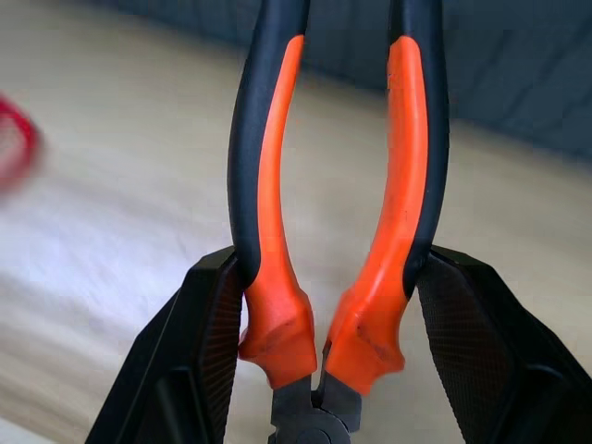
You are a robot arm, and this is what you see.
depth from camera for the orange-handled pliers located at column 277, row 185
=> approx. 0.081 m
